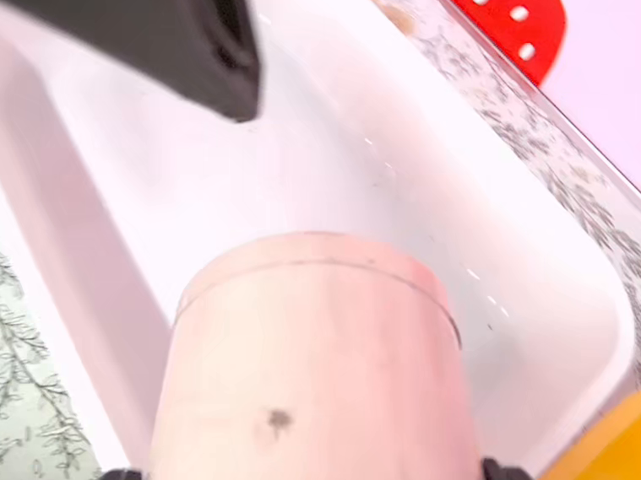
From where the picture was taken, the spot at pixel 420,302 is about 10.3cm away.
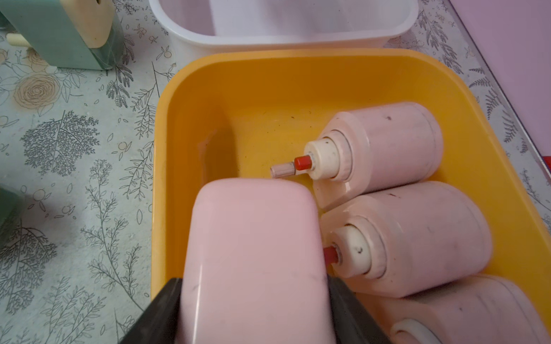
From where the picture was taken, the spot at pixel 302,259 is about 9.1cm away.
